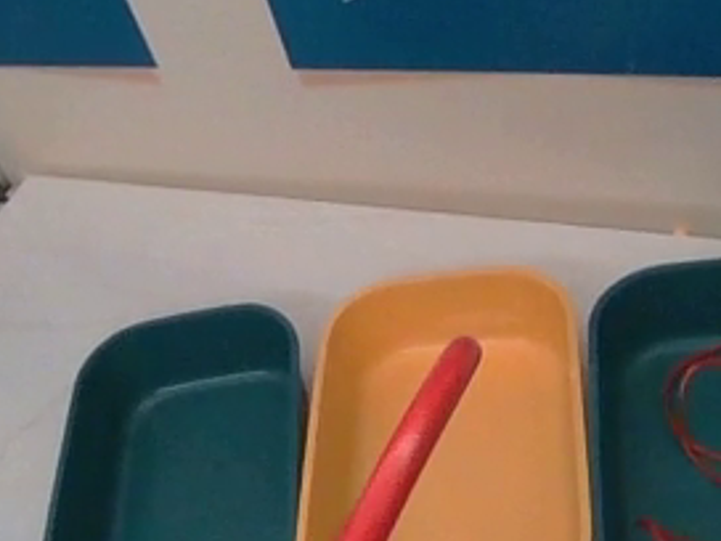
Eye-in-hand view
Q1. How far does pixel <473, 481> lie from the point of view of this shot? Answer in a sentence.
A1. Looking through the camera, pixel <473, 481> is about 658 millimeters away.

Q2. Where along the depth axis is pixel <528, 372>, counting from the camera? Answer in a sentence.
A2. The z-distance from the camera to pixel <528, 372> is 703 millimeters.

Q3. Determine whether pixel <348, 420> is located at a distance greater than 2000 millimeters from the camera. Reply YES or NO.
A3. NO

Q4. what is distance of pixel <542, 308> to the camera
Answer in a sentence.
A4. From the viewpoint of this photo, pixel <542, 308> is 690 millimeters away.

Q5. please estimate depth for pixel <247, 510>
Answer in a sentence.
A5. The distance from the camera to pixel <247, 510> is 684 millimeters.

